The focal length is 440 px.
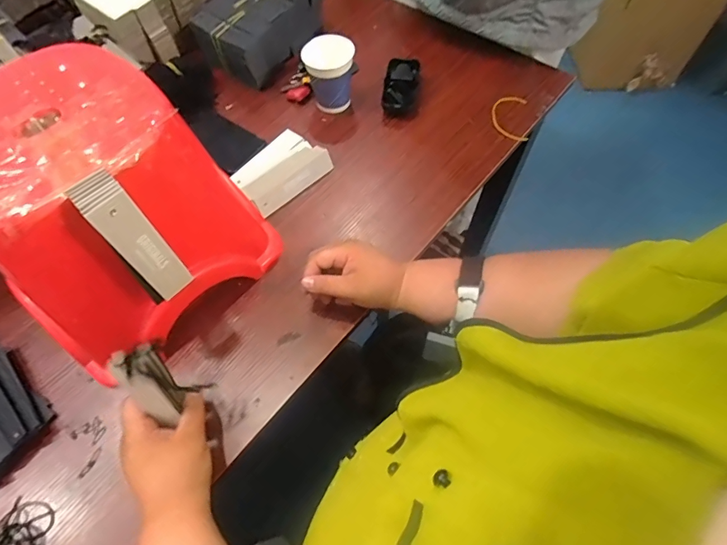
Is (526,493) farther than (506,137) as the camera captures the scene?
No

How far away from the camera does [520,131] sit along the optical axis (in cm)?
66.3

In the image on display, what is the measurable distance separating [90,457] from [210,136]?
44.5 centimetres

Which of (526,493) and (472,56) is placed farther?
(472,56)

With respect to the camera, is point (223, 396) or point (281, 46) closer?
point (223, 396)

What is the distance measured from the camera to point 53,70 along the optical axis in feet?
1.384

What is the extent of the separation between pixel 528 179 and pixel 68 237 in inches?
58.20

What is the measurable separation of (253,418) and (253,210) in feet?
0.812

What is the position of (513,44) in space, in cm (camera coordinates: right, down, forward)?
(25.1, -38.2, 73.4)

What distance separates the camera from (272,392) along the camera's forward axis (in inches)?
18.90

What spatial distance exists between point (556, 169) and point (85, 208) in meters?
1.471

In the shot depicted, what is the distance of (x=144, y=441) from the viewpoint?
1.268 feet

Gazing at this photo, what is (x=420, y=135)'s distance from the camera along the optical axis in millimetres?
658

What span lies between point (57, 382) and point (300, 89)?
51.8cm

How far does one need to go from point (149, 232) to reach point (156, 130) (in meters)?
0.089

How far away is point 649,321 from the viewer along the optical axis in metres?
0.284

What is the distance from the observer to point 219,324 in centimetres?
52.1

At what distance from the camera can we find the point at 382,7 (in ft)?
2.763

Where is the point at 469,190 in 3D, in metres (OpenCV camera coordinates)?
(0.152, -0.117, 0.626)

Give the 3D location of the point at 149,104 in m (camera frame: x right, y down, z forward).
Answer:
(-0.187, -0.147, 0.383)

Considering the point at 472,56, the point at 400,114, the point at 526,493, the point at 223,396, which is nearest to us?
the point at 526,493

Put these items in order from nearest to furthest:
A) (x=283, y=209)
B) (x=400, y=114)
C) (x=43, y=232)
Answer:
1. (x=43, y=232)
2. (x=283, y=209)
3. (x=400, y=114)

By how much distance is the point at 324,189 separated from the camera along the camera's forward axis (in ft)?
2.040
